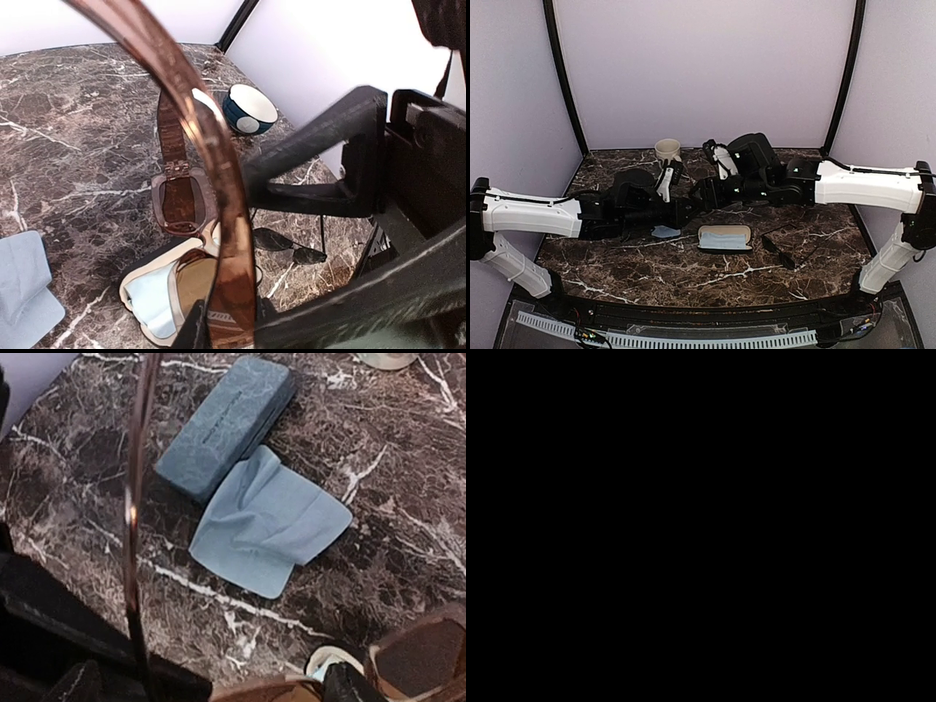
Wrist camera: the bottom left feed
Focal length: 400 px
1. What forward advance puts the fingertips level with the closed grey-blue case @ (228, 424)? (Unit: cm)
Roughly 30.0 centimeters ahead of the tips.
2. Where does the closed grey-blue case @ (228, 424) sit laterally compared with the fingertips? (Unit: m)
Maybe 0.015 meters right.
